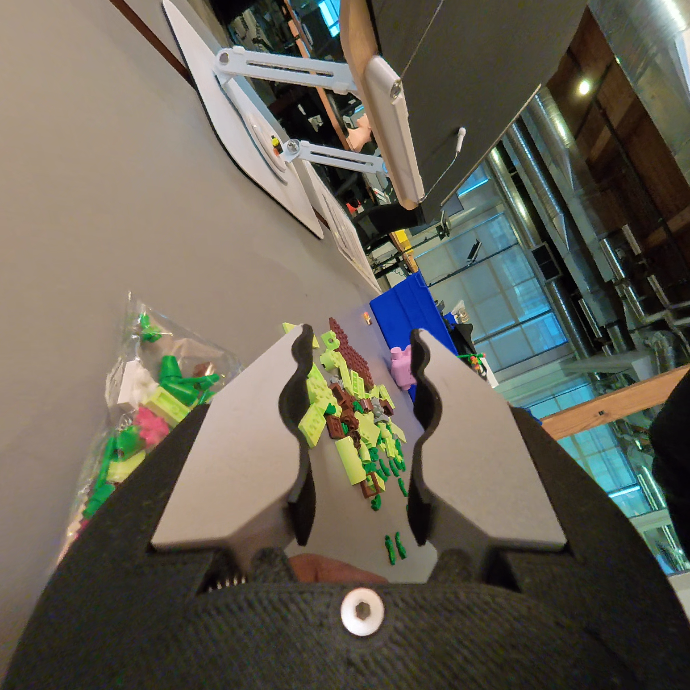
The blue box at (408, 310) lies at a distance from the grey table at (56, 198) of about 52 cm.
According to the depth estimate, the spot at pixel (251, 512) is 7 cm from the camera.
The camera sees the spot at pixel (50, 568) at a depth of 8 cm.
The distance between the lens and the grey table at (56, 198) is 14 cm.
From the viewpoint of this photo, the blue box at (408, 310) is 61 cm away.
